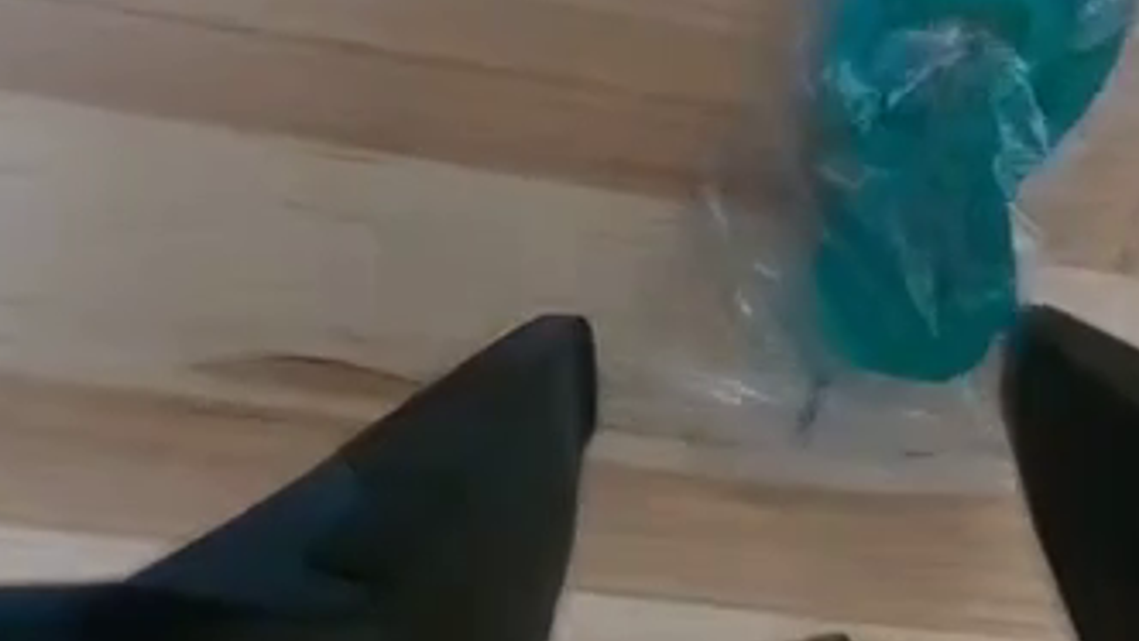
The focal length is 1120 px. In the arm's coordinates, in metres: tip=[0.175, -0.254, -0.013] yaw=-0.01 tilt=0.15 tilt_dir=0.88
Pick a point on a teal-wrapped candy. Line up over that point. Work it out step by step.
Teal-wrapped candy: at (938, 145)
Going straight down, the gripper lands at: (817, 354)
Error right in the image: about 0.009 m
Error up in the image: about 0.022 m
Image right, in the arm's axes = (cos(yaw), sin(yaw)) = (cos(-0.01), sin(-0.01)) = (1.000, -0.010)
Image up, in the arm's axes = (-sin(yaw), cos(yaw)) = (0.010, 1.000)
Move = error right * image right + error up * image up = 0.009 * (1.000, -0.010) + 0.022 * (0.010, 1.000) = (0.009, 0.022) m
Target = tip + move = (0.175, -0.254) + (0.009, 0.022) = (0.184, -0.232) m
Distance to move = sqrt(0.009^2 + 0.022^2) = 0.024 m
Already lined up (within 0.02 m)? 0.024 >= 0.02, so no
